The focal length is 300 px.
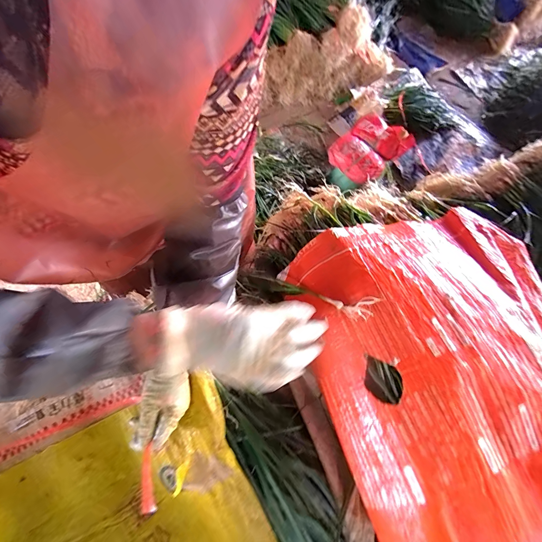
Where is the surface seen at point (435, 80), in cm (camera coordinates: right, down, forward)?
(115.7, -134.5, 208.5)

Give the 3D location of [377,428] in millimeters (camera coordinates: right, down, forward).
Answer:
(144, 213, 400)

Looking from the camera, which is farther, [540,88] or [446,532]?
[540,88]

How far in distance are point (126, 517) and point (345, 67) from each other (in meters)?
2.171

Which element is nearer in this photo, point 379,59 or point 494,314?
point 494,314

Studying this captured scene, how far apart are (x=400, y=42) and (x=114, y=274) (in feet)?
8.805

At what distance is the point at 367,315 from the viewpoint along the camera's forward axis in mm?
443

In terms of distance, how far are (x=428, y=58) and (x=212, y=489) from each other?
2.783m

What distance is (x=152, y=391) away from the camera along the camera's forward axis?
15.28 inches

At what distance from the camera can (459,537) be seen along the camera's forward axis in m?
0.338

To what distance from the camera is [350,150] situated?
1.351 metres

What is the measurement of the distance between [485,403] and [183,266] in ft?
1.405

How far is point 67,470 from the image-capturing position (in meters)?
0.438

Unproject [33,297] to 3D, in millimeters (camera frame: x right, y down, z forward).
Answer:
(-215, 24, 269)

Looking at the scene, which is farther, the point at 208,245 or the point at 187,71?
the point at 208,245

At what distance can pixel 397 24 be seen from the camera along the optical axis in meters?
2.170

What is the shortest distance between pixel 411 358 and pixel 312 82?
1860 mm

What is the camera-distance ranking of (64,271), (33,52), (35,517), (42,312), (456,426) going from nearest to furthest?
(33,52) → (42,312) → (64,271) → (456,426) → (35,517)

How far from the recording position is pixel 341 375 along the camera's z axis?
1.491ft

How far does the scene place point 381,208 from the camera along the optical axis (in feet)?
2.155

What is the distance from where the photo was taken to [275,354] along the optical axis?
30.2 cm

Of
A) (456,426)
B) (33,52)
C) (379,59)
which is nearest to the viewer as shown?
(33,52)

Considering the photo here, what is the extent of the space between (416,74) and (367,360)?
2.172m
